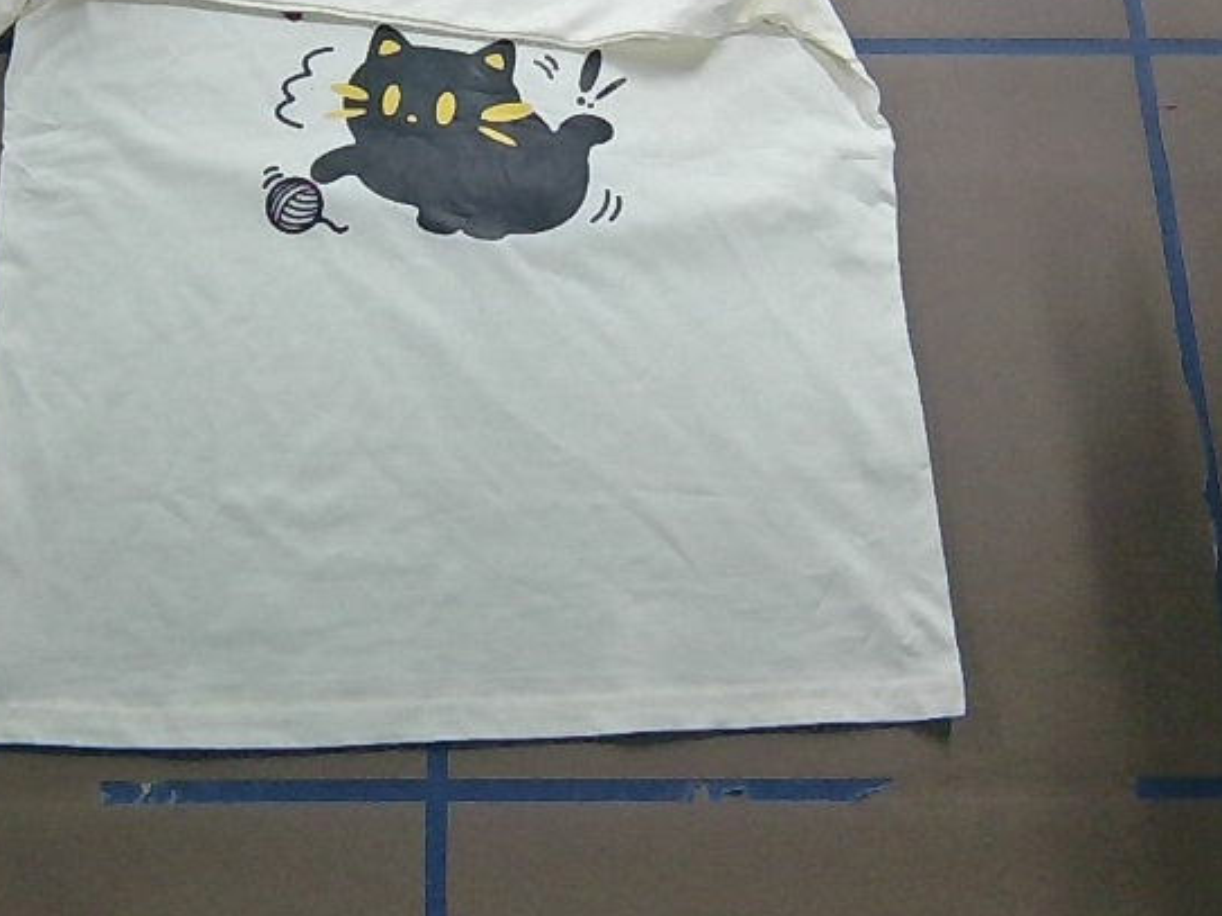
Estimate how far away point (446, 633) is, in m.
0.780
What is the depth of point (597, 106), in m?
0.884
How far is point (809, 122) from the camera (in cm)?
88.1
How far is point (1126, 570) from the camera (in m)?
0.795
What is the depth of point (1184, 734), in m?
0.766
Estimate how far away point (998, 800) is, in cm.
75.9
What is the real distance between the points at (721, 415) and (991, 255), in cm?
17.7
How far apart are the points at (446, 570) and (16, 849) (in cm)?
24.1
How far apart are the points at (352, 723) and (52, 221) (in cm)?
31.3
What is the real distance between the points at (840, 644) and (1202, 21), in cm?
42.0
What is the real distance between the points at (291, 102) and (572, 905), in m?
0.441
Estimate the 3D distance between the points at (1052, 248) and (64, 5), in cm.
56.8
